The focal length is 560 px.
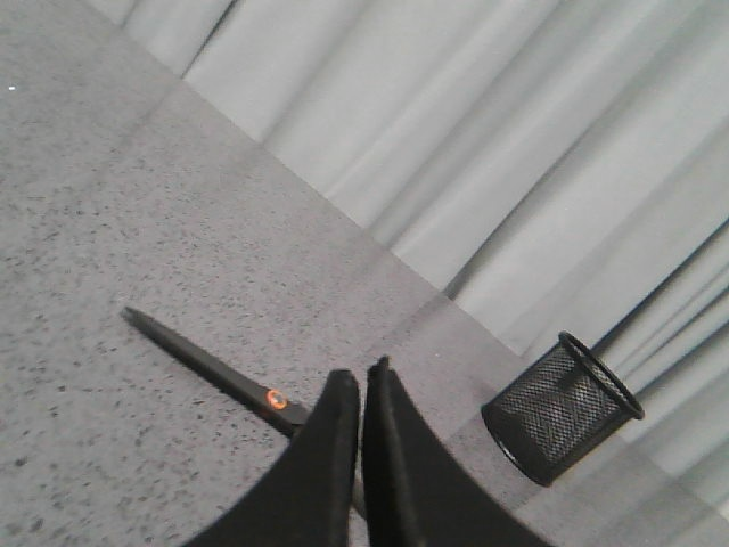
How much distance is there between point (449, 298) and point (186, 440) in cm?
53.1

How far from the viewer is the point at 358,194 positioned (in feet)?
2.095

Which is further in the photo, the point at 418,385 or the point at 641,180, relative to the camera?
the point at 641,180

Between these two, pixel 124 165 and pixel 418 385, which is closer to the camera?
pixel 124 165

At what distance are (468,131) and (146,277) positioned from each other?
0.441 m

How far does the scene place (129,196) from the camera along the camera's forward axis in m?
0.332

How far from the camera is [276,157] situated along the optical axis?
624 mm

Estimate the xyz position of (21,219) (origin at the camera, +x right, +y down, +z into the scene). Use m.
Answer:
(-0.151, -0.014, 0.249)

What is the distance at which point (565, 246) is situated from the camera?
2.229ft

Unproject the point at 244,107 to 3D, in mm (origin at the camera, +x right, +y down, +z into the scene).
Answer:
(-125, -148, 583)

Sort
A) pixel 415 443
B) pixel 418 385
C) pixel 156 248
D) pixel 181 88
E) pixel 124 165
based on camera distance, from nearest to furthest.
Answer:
pixel 415 443, pixel 156 248, pixel 124 165, pixel 418 385, pixel 181 88

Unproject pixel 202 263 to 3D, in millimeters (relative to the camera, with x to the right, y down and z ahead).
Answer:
(-96, 8, 333)

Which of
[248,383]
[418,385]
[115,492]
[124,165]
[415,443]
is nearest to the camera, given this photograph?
[415,443]

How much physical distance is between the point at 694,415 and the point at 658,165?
1.354 feet

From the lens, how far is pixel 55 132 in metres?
0.326

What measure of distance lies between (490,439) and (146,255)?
303 millimetres

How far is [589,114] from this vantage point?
621 mm

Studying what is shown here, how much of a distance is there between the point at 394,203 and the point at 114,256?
0.415 metres

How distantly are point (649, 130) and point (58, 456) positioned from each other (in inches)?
25.50

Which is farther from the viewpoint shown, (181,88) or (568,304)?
(568,304)

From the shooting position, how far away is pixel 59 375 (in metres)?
0.202

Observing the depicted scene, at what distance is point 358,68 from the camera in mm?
594

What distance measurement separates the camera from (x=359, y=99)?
60.3cm
